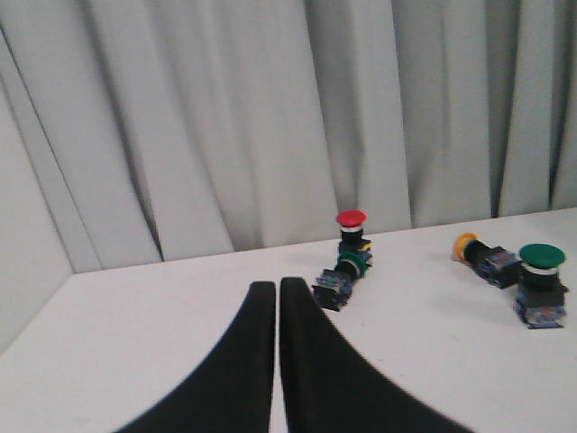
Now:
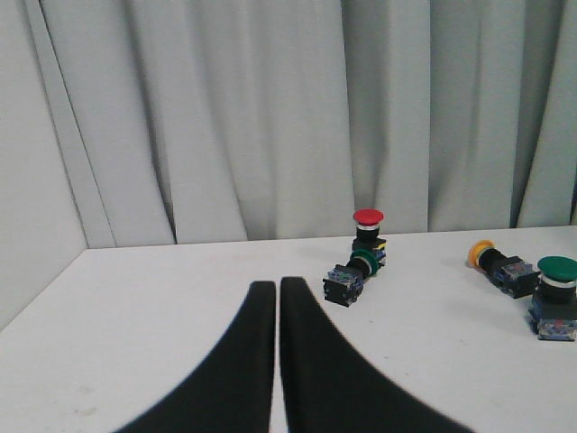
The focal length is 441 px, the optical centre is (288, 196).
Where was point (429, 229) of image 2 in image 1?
[412, 226]
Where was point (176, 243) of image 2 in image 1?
[163, 260]
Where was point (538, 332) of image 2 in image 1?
[527, 321]
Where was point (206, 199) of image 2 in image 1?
[189, 214]
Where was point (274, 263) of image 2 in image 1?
[263, 273]
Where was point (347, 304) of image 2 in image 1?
[337, 308]
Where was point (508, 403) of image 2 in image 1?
[501, 394]
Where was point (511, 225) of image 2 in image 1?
[492, 215]
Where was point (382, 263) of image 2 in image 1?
[369, 264]
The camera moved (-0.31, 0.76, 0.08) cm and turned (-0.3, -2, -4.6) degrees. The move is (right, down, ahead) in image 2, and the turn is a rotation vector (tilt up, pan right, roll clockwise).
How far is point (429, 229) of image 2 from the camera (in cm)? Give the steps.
In image 1: (412, 226)
Lens distortion: small
With the camera's turn undone = (412, 226) rotated by (0.3, 2, 4.6) degrees = (426, 235)
Shift in y = 235 - 229 = 6 px, too small to triangulate
Depth by eye ~ 69.1 cm
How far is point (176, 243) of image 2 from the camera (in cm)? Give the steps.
In image 1: (163, 260)
Lens distortion: small
With the camera's turn undone = (163, 260) rotated by (0.3, 2, 4.6) degrees = (175, 248)
Shift in y = 248 - 243 = 5 px, too small to triangulate
Depth by eye ~ 71.1 cm
